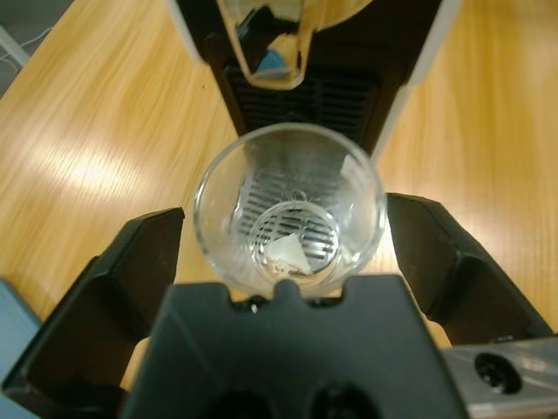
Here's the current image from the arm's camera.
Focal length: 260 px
**What depth does the camera see the spout at (266,44) at (meters)?**
0.07 m

**What depth does the camera see pixel (90,333) at (meters)?**
0.07 m

**What depth does the camera see pixel (148,222) at (meters)?**
0.09 m

**What depth does the camera see pixel (233,97) at (meters)?**
0.13 m

